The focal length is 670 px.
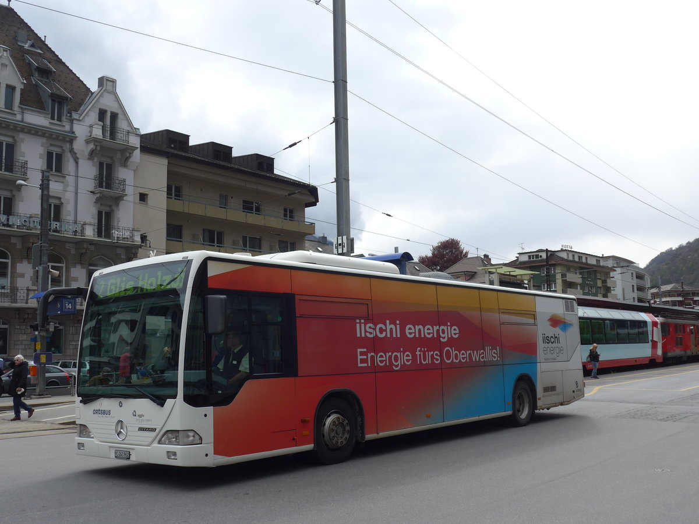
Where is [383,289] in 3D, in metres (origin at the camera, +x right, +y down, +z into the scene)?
(0.57, 0.45, 11.15)

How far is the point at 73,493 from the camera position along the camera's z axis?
7.80 meters

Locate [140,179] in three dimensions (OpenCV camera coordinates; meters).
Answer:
(-13.61, -5.37, 43.59)

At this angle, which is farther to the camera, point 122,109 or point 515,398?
point 122,109

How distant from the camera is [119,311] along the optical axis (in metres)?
8.85

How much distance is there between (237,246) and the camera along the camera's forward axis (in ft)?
160

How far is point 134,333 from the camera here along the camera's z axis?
336 inches

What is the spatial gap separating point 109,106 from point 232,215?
1084 cm

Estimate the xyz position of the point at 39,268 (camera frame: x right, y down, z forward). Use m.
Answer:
(-12.09, 0.26, 26.06)

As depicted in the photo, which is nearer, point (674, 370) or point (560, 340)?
point (560, 340)

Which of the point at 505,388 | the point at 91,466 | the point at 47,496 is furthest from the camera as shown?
the point at 505,388

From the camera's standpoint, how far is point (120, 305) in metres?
8.90

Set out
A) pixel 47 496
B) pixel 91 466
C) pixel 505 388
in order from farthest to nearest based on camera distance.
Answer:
pixel 505 388 → pixel 91 466 → pixel 47 496

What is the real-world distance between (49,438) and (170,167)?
3352 centimetres

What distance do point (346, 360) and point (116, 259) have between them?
34458 millimetres

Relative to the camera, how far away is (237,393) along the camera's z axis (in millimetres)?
8445

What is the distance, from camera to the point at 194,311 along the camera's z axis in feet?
26.8

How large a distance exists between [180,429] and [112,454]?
133 centimetres

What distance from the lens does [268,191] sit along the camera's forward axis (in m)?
51.5

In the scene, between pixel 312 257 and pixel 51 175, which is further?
pixel 51 175

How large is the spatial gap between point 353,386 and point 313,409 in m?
0.95

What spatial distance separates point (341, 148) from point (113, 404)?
444 inches

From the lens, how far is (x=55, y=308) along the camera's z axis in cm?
1001
